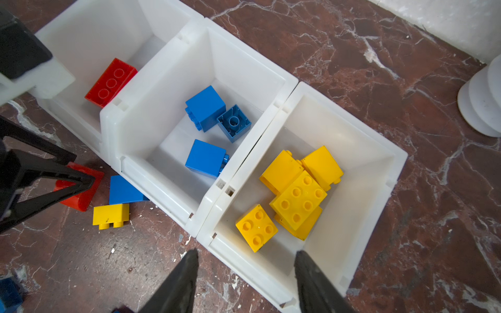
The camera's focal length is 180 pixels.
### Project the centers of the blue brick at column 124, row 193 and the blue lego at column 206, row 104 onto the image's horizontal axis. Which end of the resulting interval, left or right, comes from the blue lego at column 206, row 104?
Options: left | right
right

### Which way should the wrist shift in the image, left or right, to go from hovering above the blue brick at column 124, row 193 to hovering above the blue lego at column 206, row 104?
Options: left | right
right

